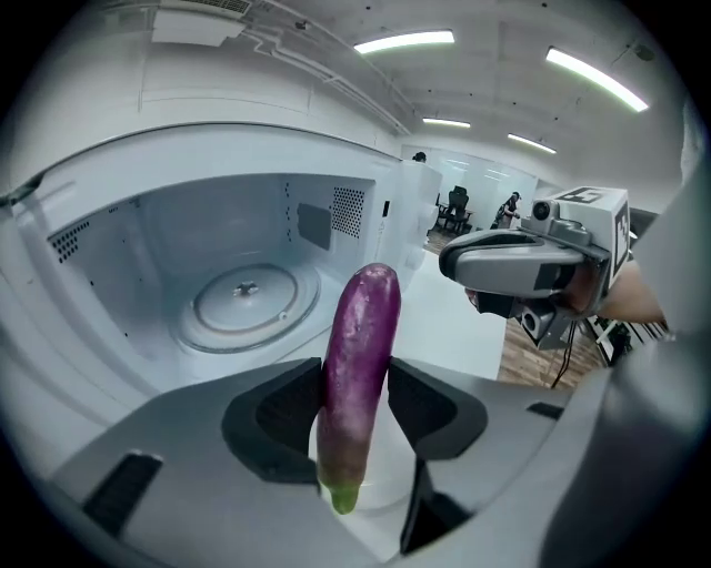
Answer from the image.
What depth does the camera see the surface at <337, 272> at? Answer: 29.5 centimetres.
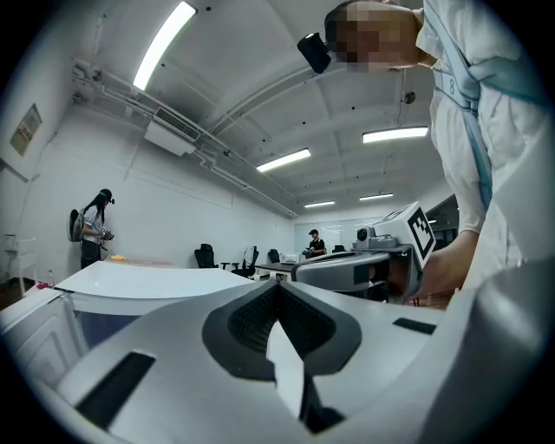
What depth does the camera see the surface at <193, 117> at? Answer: 185.5 centimetres.
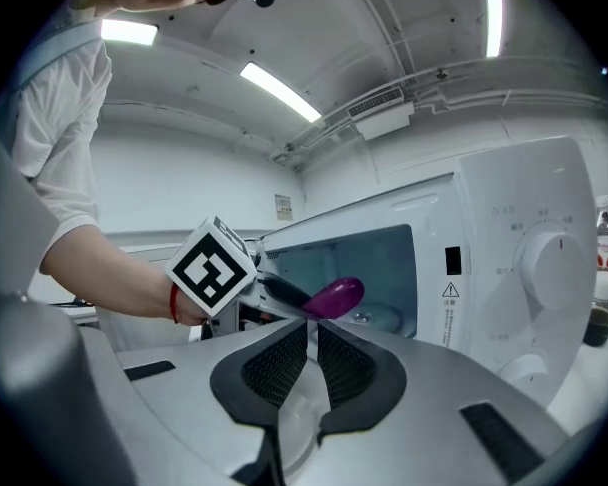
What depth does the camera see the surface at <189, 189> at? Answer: 177.3 centimetres.
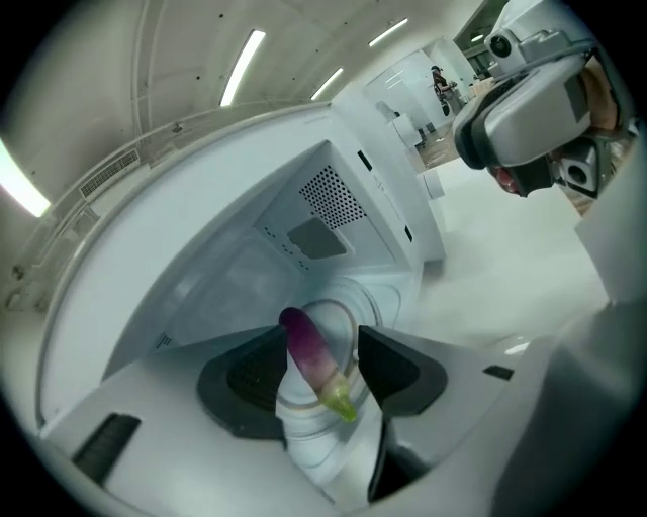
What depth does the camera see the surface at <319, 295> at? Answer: 28.8 centimetres.
